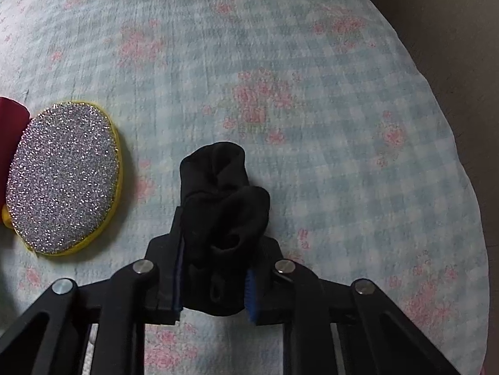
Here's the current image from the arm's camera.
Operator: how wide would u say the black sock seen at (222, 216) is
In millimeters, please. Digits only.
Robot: 33
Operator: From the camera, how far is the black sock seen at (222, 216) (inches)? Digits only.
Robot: 3.9
